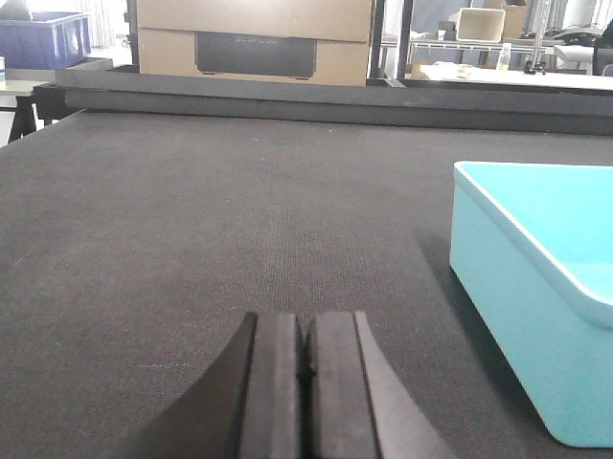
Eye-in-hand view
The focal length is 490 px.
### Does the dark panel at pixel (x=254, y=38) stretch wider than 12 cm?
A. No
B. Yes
A

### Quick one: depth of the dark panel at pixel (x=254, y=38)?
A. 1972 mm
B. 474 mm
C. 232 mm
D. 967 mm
D

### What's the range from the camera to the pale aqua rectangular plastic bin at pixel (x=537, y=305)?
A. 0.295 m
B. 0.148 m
A

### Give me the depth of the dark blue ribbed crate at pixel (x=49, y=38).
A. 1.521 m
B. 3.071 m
A

